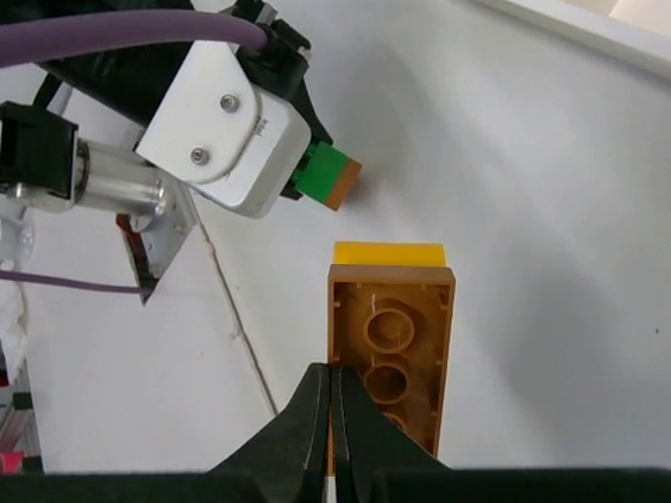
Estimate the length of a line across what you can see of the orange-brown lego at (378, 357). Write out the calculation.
Physical size ≈ 3.1 cm
Edges: (329, 357), (448, 357)
Size in pixels = 448 − 329 = 119 px
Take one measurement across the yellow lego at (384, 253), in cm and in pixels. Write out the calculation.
Physical size ≈ 3.0 cm
Edges: (333, 253), (445, 255)
Size in pixels = √((445 − 333)² + (255 − 253)²) = 112 px
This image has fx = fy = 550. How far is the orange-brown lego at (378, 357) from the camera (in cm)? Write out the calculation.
Depth = focal length × physical size ÷ size in pixels = 550 × 3.1 ÷ 119 = 14.3 cm
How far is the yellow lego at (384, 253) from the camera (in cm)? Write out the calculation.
Depth = focal length × physical size ÷ size in pixels = 550 × 3.0 ÷ 112 = 14.7 cm
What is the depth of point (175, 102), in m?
0.188
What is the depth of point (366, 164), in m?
0.367
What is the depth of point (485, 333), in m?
0.296
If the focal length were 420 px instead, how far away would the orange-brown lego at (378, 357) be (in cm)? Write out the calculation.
Depth = focal length × physical size ÷ size in pixels = 420 × 3.1 ÷ 119 = 10.9 cm
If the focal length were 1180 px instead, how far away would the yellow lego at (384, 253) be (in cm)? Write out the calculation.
Depth = focal length × physical size ÷ size in pixels = 1180 × 3.0 ÷ 112 = 31.6 cm
